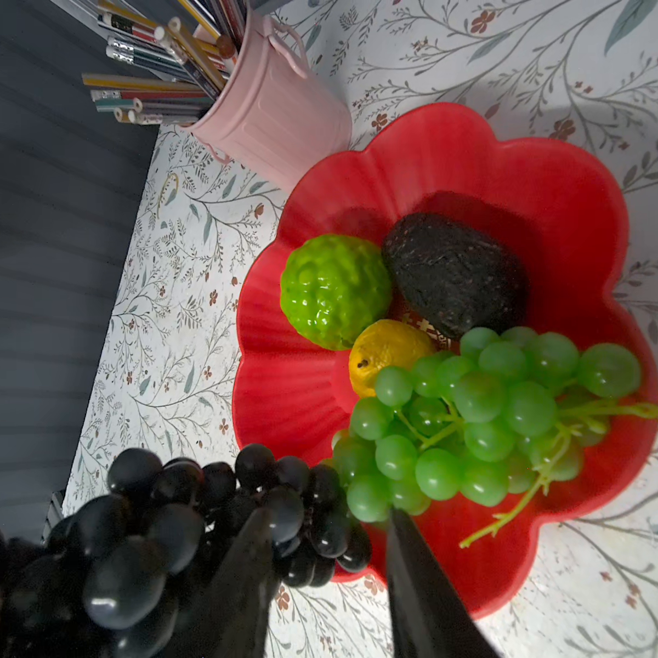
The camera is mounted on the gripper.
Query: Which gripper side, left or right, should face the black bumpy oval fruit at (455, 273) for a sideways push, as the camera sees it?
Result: right
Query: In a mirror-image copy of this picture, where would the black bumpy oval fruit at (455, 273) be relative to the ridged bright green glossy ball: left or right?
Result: left
